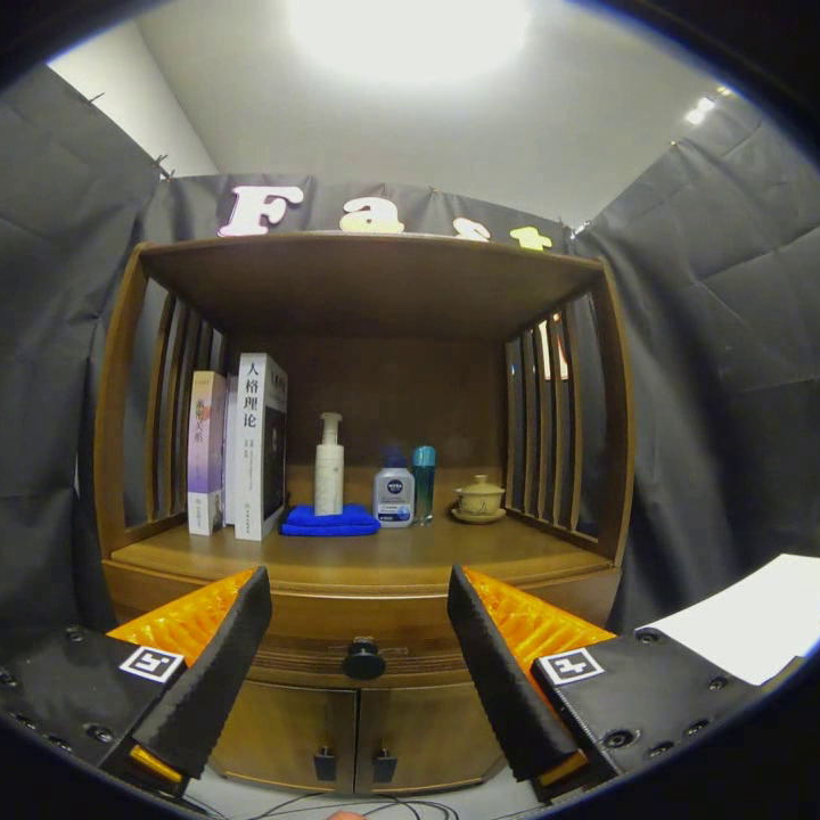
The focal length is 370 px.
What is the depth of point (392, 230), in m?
1.269
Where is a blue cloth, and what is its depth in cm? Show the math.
Pixel: (353, 522)
Opposite edges: (285, 520), (376, 520)
Size in pixels = 376 − 285 = 91 px
Actual size ≈ 12.3 cm
Depth = focal length × actual size / size in pixels = 370 × 12.3 / 91 = 50.0 cm
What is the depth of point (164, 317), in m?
0.422
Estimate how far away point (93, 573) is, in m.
0.671
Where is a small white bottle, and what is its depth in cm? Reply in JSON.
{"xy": [328, 451], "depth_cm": 55.2}
